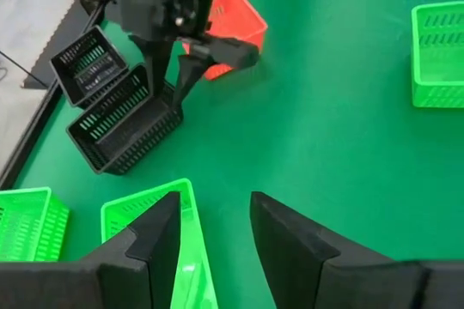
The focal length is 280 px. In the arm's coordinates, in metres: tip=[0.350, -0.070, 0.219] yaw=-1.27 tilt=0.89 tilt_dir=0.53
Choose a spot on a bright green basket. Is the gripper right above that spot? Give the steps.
Bright green basket: pixel (438, 18)
Spot straight below the gripper: (257, 274)
Gap right in the picture ~ 0.239 m
Gap up in the picture ~ 0.261 m
Picture right, in the arm's axes = (cos(yaw), sin(yaw)) = (cos(-1.27), sin(-1.27)) = (0.296, -0.955)
Picture up, in the arm's axes = (-sin(yaw), cos(yaw)) = (0.955, 0.296)
Move = gap right * picture right + gap up * picture up = 0.239 * (0.296, -0.955) + 0.261 * (0.955, 0.296) = (0.320, -0.151) m
Goal = tip + move = (0.350, -0.070) + (0.320, -0.151) = (0.670, -0.221) m
Length of the move = sqrt(0.320**2 + (-0.151)**2) = 0.354 m
Lined up (within 0.02 m)? 0.354 >= 0.02, so no
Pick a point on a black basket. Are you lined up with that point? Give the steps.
Black basket: pixel (126, 123)
Spot straight below the gripper: (257, 274)
Gap right in the picture ~ -0.186 m
Gap up in the picture ~ 0.238 m
Picture right, in the arm's axes = (cos(yaw), sin(yaw)) = (cos(-1.27), sin(-1.27)) = (0.296, -0.955)
Picture up, in the arm's axes = (-sin(yaw), cos(yaw)) = (0.955, 0.296)
Move = gap right * picture right + gap up * picture up = -0.186 * (0.296, -0.955) + 0.238 * (0.955, 0.296) = (0.172, 0.248) m
Goal = tip + move = (0.350, -0.070) + (0.172, 0.248) = (0.522, 0.178) m
Length of the move = sqrt(0.172**2 + 0.248**2) = 0.302 m
Lined up (within 0.02 m)? 0.302 >= 0.02, so no
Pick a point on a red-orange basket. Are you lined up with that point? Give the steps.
Red-orange basket: pixel (239, 24)
Spot straight below the gripper: (257, 274)
Gap right in the picture ~ 0.015 m, ignoring height (the point only appears left of the landing spot because of the viewpoint)
Gap up in the picture ~ 0.383 m
Picture right, in the arm's axes = (cos(yaw), sin(yaw)) = (cos(-1.27), sin(-1.27)) = (0.296, -0.955)
Picture up, in the arm's axes = (-sin(yaw), cos(yaw)) = (0.955, 0.296)
Move = gap right * picture right + gap up * picture up = 0.015 * (0.296, -0.955) + 0.383 * (0.955, 0.296) = (0.370, 0.099) m
Goal = tip + move = (0.350, -0.070) + (0.370, 0.099) = (0.720, 0.029) m
Length of the move = sqrt(0.370**2 + 0.099**2) = 0.383 m
Lined up (within 0.02 m)? 0.383 >= 0.02, so no
